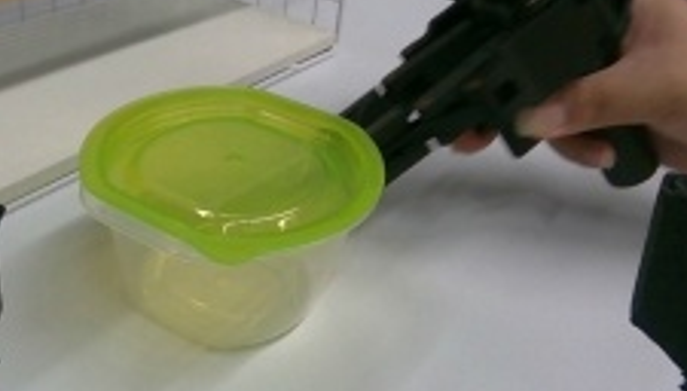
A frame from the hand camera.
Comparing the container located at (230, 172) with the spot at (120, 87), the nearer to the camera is the container located at (230, 172).
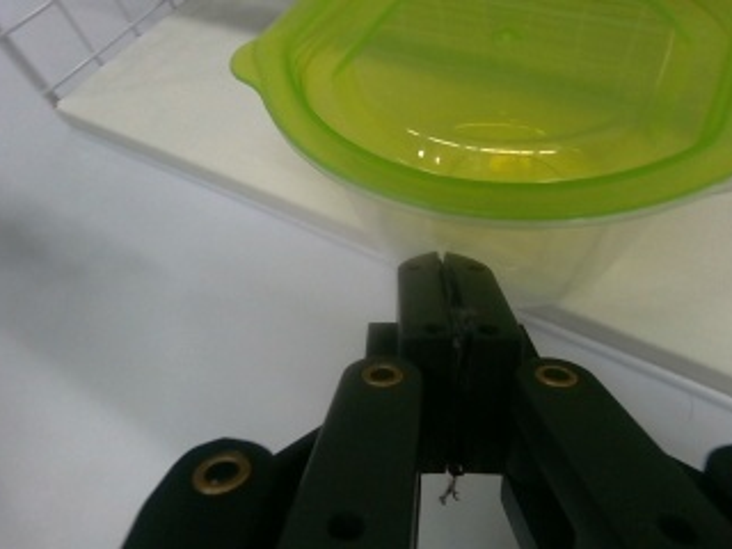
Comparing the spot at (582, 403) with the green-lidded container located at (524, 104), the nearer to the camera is the spot at (582, 403).
